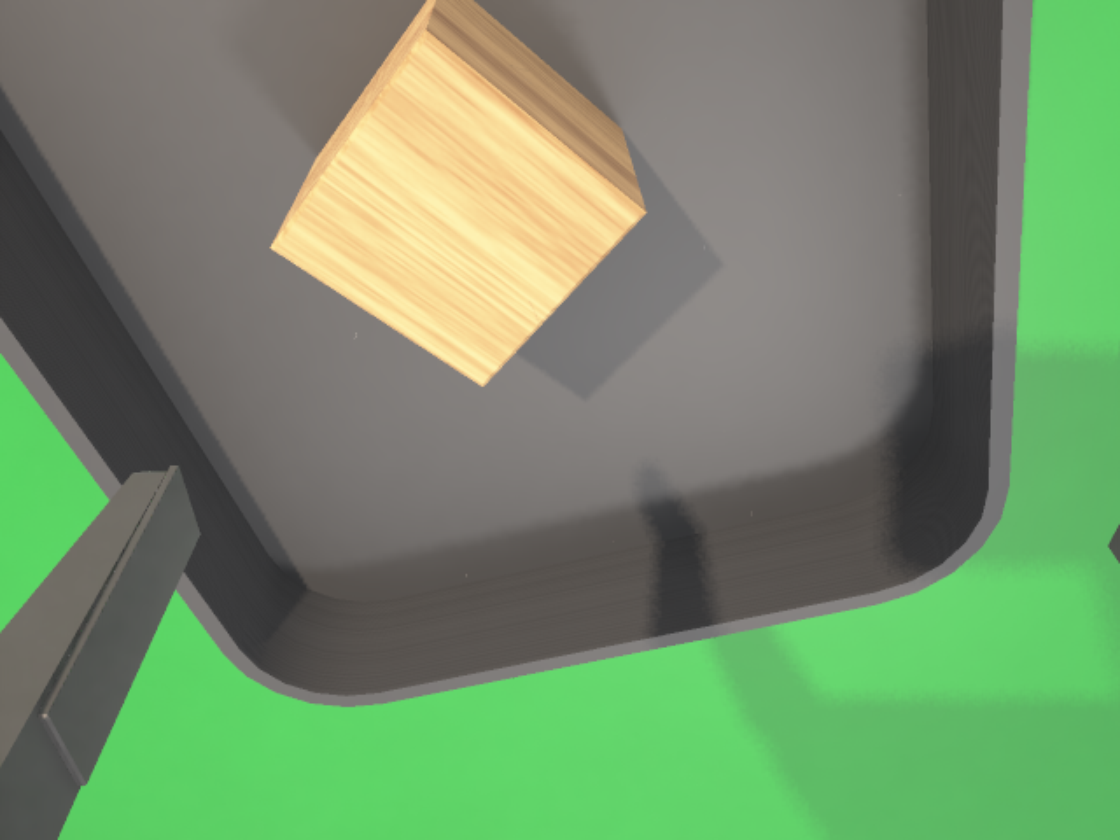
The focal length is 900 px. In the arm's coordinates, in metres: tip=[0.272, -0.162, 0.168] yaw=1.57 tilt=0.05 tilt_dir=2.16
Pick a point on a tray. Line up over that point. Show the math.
Tray: at (641, 417)
Where the gripper would land: (599, 198)
Gap right in the picture ≈ 0.016 m
Gap up in the picture ≈ -0.077 m
Picture right, in the arm's axes = (cos(yaw), sin(yaw)) = (cos(1.57), sin(1.57)) = (0.001, 1.000)
Picture up, in the arm's axes = (-sin(yaw), cos(yaw)) = (-1.000, 0.001)
Move = gap right * picture right + gap up * picture up = 0.016 * (0.001, 1.000) + (-0.077) * (-1.000, 0.001) = (0.077, 0.016) m
Target = tip + move = (0.272, -0.162) + (0.077, 0.016) = (0.349, -0.146) m
Distance to move = sqrt(0.077^2 + 0.016^2) = 0.079 m
Lined up already (within 0.02 m)? 0.079 >= 0.02, so no
